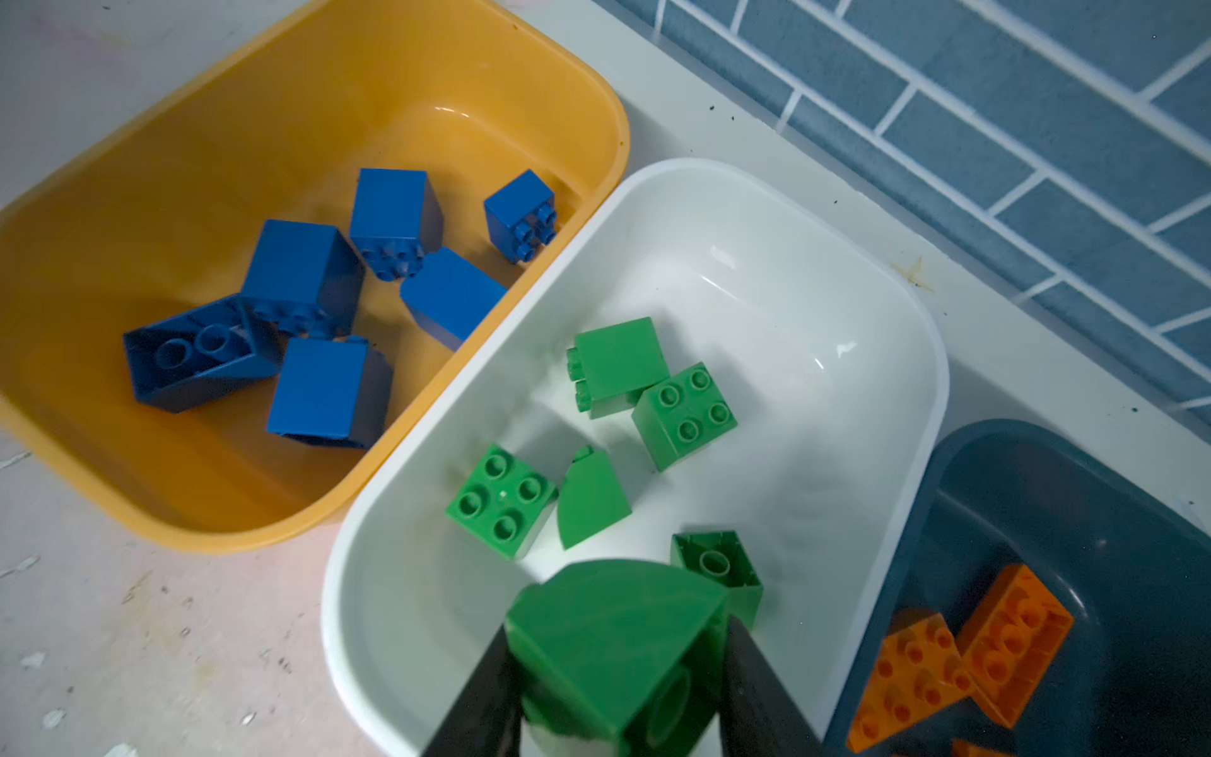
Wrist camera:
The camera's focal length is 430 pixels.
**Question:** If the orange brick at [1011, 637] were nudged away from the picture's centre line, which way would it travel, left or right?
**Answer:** Right.

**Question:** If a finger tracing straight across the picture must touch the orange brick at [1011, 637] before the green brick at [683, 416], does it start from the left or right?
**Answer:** Right.

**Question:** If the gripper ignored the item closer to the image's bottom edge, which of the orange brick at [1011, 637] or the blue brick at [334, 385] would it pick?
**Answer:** The blue brick.

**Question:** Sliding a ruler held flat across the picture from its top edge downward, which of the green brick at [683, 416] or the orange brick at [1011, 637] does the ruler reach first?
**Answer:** The green brick.

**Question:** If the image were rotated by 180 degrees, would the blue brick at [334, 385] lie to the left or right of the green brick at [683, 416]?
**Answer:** Right.

